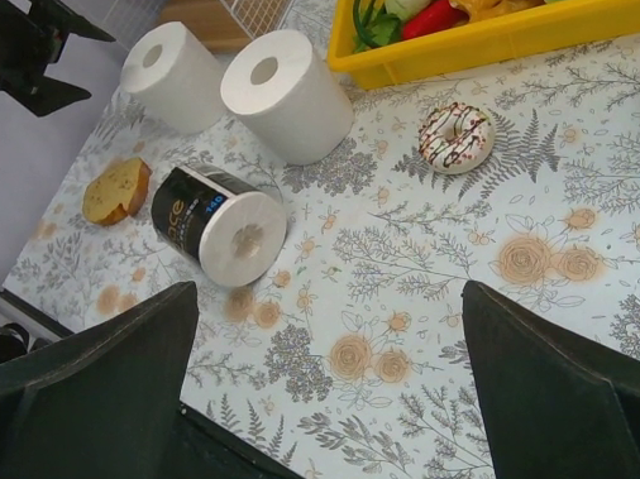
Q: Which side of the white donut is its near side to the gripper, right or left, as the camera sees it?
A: left
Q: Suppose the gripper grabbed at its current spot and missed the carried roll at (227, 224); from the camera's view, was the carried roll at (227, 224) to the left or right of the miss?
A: left
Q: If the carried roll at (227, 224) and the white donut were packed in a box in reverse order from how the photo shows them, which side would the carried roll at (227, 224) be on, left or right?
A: right
